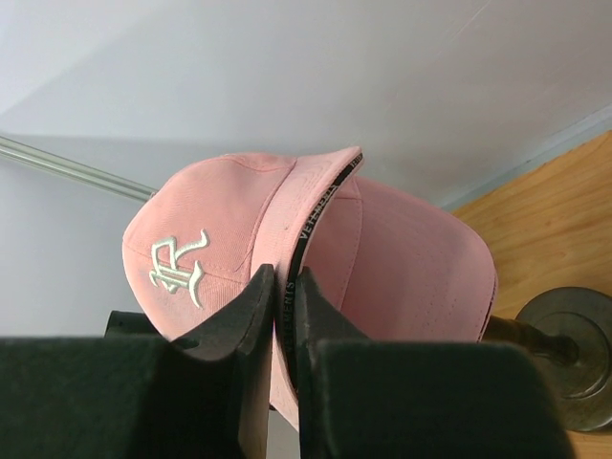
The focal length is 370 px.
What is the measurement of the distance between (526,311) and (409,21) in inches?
15.05

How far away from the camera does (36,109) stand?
69.4 cm

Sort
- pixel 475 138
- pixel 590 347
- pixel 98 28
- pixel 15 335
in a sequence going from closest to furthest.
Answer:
pixel 590 347
pixel 98 28
pixel 475 138
pixel 15 335

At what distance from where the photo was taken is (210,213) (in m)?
0.194

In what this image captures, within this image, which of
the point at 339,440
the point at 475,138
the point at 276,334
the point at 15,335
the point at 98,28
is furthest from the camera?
the point at 15,335

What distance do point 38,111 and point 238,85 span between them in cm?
43.0

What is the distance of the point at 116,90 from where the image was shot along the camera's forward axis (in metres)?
0.612

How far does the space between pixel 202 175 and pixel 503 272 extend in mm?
499

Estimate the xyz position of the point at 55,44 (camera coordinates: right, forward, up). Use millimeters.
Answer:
(-366, 545, 270)

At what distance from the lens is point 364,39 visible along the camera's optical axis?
1.487ft

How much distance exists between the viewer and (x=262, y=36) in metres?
0.476

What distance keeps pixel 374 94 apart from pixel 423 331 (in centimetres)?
42.9

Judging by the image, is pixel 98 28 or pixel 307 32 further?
pixel 98 28

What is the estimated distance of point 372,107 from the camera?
55.0 cm

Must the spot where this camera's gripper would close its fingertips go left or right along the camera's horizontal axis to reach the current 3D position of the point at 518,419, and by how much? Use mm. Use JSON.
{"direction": "right", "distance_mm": 24}

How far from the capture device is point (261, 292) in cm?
11.3

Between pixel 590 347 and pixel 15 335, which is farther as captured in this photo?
pixel 15 335

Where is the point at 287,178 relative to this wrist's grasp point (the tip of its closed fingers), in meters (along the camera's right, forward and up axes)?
(-0.001, 0.025, 0.042)

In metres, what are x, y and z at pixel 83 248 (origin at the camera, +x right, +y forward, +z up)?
(-0.482, 0.810, -0.047)

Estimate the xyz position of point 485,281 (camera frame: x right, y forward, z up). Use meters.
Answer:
(0.085, 0.172, -0.026)

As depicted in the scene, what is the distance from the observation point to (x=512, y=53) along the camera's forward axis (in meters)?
0.436

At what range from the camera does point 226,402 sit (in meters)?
0.054

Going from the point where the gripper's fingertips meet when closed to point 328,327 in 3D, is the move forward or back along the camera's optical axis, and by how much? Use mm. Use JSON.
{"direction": "back", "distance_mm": 63}

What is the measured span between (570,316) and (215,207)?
1.405 ft

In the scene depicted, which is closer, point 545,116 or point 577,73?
point 577,73

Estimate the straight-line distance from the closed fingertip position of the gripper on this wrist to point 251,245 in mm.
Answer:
33

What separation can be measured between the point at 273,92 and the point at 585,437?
0.570m
